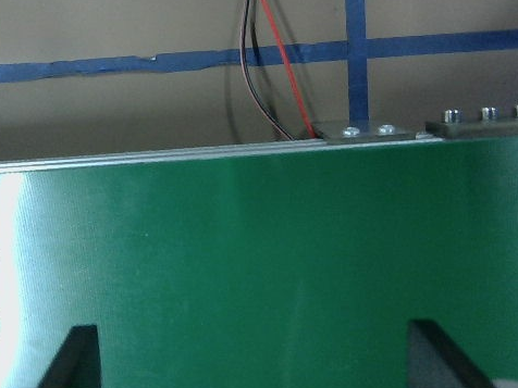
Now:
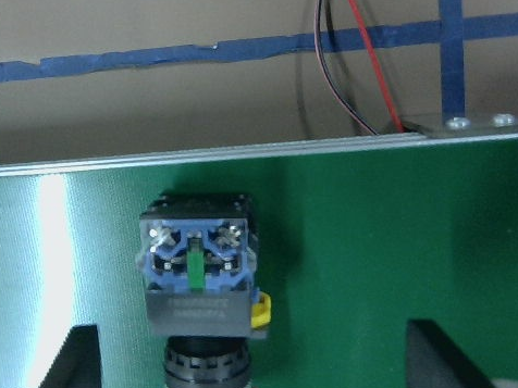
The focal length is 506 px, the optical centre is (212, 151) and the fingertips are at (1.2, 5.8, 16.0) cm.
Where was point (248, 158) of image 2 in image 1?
[180, 161]
